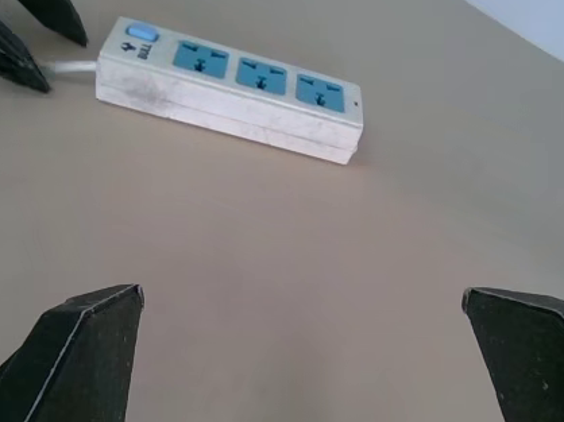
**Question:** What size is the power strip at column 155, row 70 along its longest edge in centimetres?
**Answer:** It comes to about 17.3 centimetres.

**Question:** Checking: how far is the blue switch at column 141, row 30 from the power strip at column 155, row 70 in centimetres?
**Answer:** Roughly 3.8 centimetres.

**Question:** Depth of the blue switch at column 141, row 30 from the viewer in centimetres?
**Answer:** It's roughly 34.8 centimetres from the lens.

